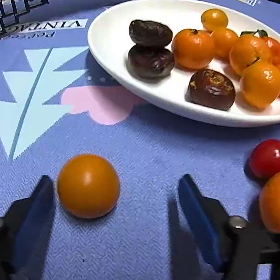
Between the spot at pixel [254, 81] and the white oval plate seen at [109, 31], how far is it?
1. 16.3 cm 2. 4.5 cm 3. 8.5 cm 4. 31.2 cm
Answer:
1
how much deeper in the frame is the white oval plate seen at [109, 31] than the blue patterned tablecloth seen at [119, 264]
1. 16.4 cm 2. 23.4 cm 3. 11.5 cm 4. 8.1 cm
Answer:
3
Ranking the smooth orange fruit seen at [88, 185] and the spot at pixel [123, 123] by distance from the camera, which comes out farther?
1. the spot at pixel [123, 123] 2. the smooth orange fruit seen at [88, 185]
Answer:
1
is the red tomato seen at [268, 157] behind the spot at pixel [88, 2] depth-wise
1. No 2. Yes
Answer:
1
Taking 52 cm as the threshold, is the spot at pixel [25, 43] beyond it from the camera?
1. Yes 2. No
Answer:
2
